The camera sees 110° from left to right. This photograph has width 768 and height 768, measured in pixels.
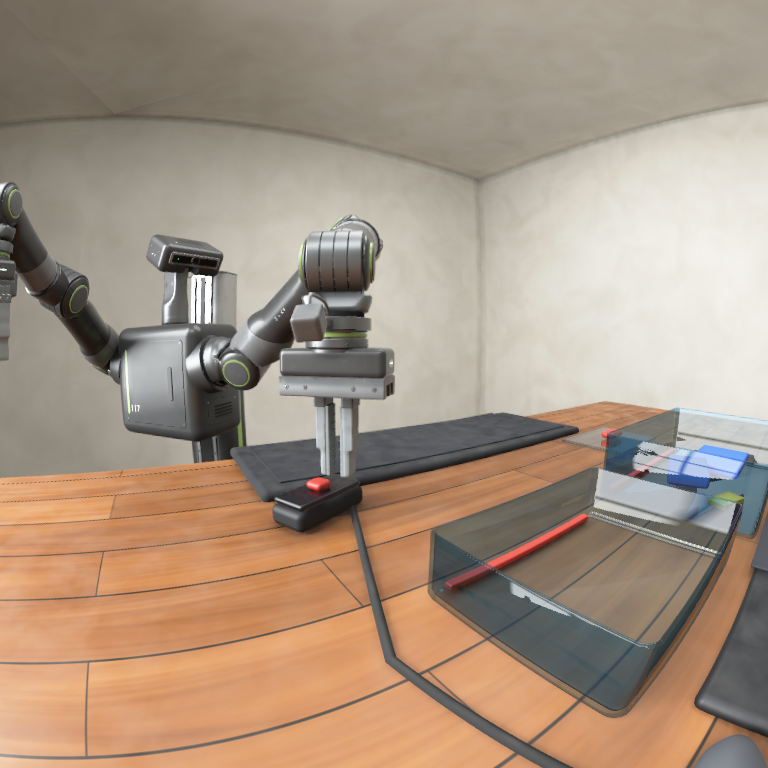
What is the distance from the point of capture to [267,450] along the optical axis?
0.631 m

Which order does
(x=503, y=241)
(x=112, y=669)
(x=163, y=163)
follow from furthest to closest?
(x=503, y=241) > (x=163, y=163) > (x=112, y=669)

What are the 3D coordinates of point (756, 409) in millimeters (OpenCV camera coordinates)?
(2282, 156, 1685)

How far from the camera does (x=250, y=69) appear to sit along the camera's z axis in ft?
5.771

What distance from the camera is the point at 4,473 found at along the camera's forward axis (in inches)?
70.06

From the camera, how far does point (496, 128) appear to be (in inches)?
99.61

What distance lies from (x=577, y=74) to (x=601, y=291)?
1583mm

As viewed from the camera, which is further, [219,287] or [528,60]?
[528,60]

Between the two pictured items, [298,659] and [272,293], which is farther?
[272,293]

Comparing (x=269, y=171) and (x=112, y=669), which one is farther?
(x=269, y=171)

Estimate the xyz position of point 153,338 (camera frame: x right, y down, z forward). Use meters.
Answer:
(-0.532, -0.105, 0.811)

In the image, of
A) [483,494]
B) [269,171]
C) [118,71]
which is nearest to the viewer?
[483,494]

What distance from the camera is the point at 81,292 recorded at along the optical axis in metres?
0.605

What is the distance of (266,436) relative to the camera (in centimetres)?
280.3

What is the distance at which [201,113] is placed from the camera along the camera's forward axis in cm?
216.2

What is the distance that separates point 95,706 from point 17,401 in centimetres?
280.9

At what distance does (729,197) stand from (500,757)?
2978 millimetres

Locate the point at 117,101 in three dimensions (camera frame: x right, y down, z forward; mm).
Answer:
(-1761, -1867, 1746)

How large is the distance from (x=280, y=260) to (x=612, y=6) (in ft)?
8.655

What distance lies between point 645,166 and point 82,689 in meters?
3.375

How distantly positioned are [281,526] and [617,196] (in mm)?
3143

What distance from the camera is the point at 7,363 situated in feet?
5.809

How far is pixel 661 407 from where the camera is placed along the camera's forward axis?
229.2 cm
